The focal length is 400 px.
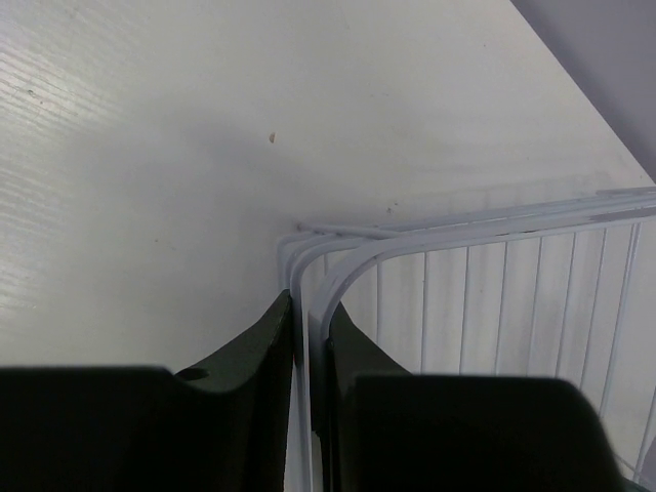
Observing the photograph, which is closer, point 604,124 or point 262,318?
point 262,318

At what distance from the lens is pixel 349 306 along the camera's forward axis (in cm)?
22.5

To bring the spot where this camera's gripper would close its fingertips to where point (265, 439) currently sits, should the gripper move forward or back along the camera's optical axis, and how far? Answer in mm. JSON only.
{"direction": "back", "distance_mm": 73}

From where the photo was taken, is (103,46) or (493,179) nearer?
(103,46)

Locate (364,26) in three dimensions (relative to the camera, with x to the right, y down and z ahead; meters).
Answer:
(0.019, -0.109, 0.194)

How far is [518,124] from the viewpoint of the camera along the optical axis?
25.3 cm

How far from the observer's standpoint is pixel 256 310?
8.00 inches

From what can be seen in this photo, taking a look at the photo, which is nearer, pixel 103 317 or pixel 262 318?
pixel 262 318

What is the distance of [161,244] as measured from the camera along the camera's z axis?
176 millimetres

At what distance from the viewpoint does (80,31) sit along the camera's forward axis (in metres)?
0.146

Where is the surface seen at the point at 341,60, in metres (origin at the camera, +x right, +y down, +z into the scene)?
(0.007, -0.091, 0.194)

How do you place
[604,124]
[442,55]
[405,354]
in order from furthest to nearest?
[604,124] → [405,354] → [442,55]

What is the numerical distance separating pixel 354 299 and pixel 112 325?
12.1 cm

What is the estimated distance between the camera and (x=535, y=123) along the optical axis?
260 millimetres

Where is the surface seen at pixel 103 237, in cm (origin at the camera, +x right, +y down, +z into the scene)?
(-9.3, -0.5, 16.5)

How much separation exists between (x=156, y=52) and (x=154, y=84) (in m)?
0.012

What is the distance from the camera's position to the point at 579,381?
0.344m

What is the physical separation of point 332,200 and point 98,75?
0.375 feet

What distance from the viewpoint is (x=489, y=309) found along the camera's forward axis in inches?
10.90

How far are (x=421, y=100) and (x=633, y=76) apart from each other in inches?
6.31

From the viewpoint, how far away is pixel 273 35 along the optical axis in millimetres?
177

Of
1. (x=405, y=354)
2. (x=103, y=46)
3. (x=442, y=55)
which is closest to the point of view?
(x=103, y=46)

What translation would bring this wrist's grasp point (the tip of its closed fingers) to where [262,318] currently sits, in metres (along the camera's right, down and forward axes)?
(-0.012, 0.002, -0.036)

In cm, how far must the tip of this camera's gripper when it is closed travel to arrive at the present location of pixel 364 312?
8.8

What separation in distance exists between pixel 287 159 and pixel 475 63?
0.417 ft

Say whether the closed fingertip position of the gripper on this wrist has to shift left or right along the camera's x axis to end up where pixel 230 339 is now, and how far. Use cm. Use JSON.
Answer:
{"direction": "left", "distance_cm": 4.2}

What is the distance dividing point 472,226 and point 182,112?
0.170 m
